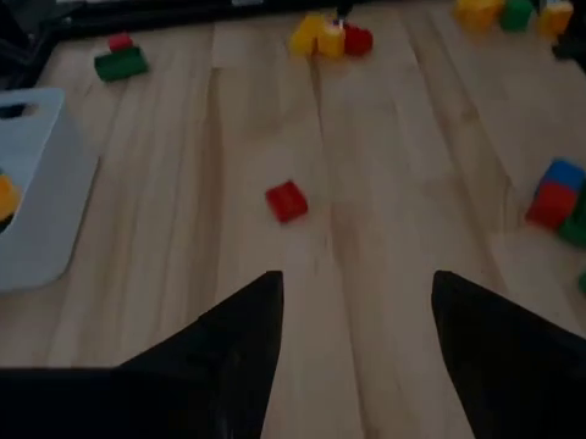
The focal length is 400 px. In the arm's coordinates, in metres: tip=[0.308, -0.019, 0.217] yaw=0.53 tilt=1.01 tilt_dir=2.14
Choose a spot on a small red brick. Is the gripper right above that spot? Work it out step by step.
Small red brick: pixel (287, 200)
Where the gripper would land: (365, 437)
Offset right in the image ≈ -0.062 m
Offset up in the image ≈ 0.200 m
Image right, in the arm's axes = (cos(yaw), sin(yaw)) = (cos(0.53), sin(0.53)) = (0.863, 0.506)
Image up, in the arm's axes = (-sin(yaw), cos(yaw)) = (-0.506, 0.863)
Move = offset right · image right + offset up · image up = -0.062 · (0.863, 0.506) + 0.200 · (-0.506, 0.863) = (-0.155, 0.141) m
Target = tip + move = (0.308, -0.019) + (-0.155, 0.141) = (0.153, 0.122) m
Length of the move = √((-0.155)² + 0.141²) = 0.210 m
Lined up (within 0.02 m)? 0.210 ≥ 0.02, so no
